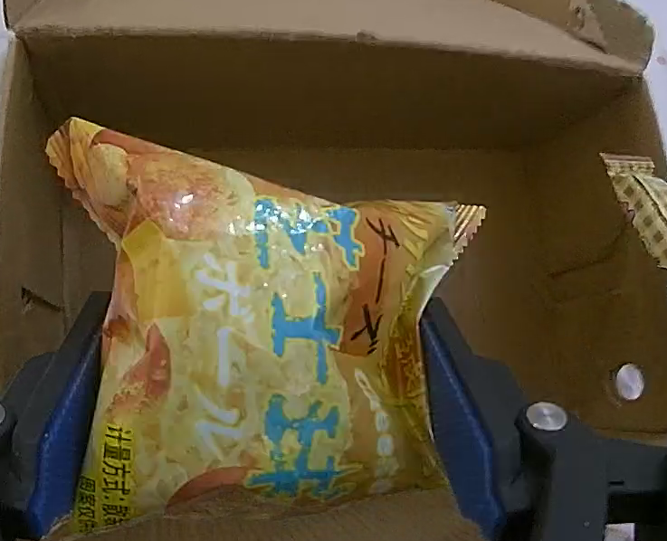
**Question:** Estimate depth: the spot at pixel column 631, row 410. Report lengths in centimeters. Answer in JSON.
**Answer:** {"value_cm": 26.2}

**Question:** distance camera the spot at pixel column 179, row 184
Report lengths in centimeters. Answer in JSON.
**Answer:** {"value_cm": 9.4}

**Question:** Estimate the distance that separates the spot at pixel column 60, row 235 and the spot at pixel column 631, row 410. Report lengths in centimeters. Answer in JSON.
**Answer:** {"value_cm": 29.9}

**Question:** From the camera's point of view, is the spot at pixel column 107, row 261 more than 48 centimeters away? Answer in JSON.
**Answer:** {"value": false}

